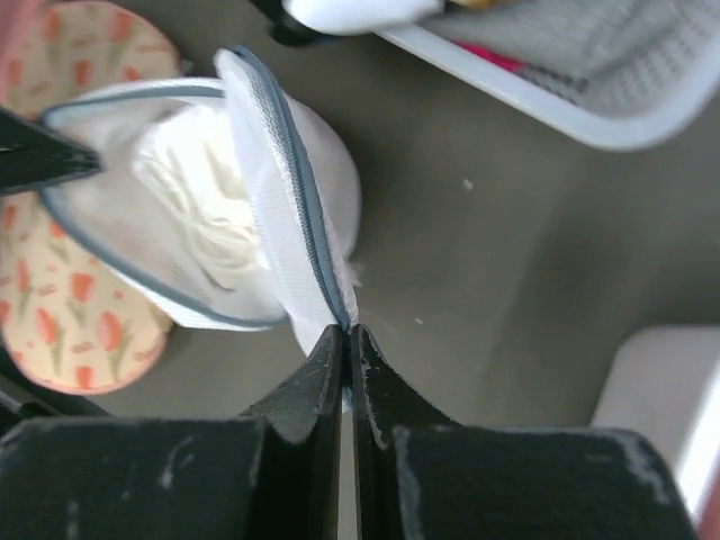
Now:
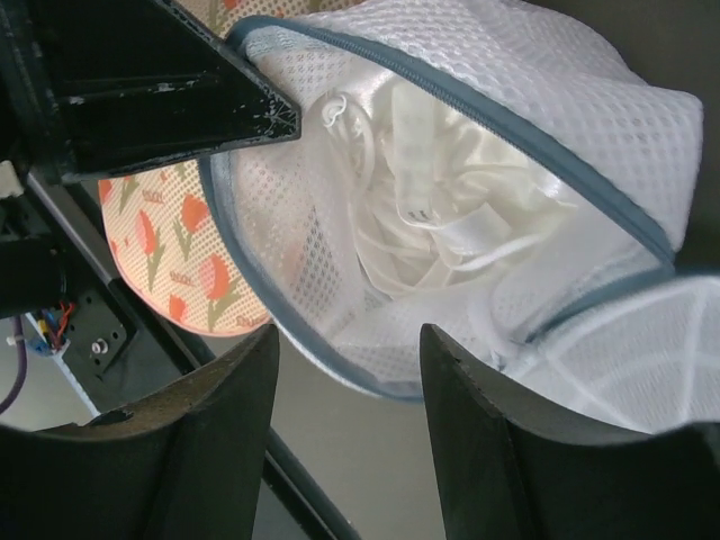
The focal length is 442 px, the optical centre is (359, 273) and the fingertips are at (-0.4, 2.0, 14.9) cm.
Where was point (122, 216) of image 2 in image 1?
[22, 325]
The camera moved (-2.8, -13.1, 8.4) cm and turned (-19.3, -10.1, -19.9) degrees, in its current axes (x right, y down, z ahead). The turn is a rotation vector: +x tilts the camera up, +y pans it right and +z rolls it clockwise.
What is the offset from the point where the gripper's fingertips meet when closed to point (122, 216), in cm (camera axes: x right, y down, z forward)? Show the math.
Same point in image 1: (22, 325)
Lens distortion: small
With the camera's turn undone = (22, 325) rotated by (19.3, 10.1, 19.9) degrees = (143, 79)
Shift in y = 79 - 216 = -137 px
Pixels from centre = 79 - 273 = -194 px
Depth = (focal length × move down - pixels from centre × move ahead) / shift = (442 × (-13.1) - (-194) × 8.4) / (-137) = (-5790.2 - (-1629.6)) / (-137) = -4160.6 / (-137) = 30.4 cm
Right of the camera ≈ -16.5 cm
Down from the camera ≈ -4.0 cm
From the fingertips = (right, down, depth) - fingertips = (-16.5, -4.0, 30.4) - (-0.4, 2.0, 14.9) = (-16.1, -6.0, 15.5) cm
Between the fingers? no
